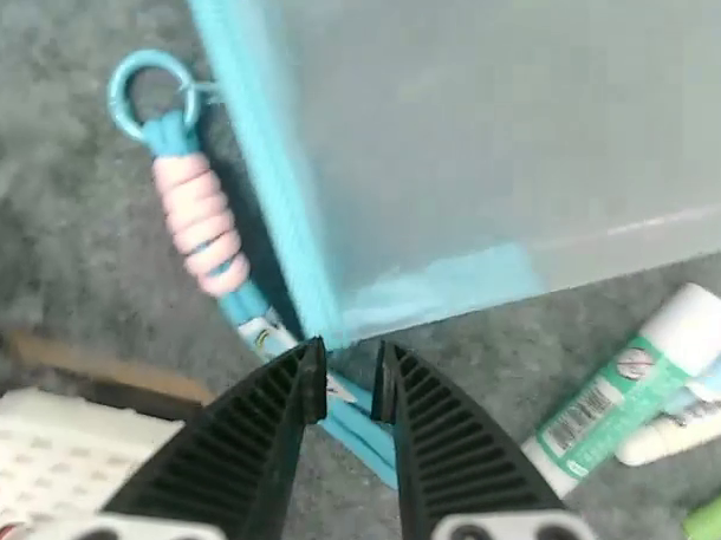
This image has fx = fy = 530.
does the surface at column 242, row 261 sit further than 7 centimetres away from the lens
yes
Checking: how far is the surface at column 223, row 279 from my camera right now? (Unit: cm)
15.2 centimetres
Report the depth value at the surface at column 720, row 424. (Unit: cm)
16.9 centimetres
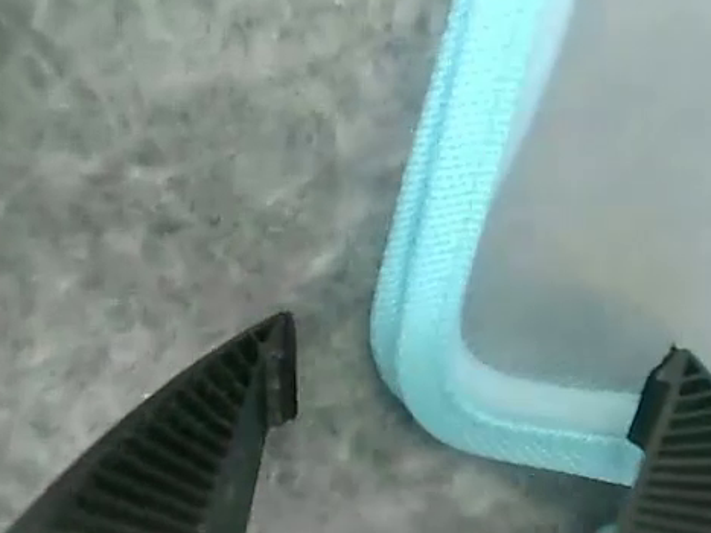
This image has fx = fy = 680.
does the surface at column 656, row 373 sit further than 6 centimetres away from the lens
yes
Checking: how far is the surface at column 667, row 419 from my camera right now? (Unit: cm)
10.6 centimetres
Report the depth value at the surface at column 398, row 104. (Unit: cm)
12.4 centimetres
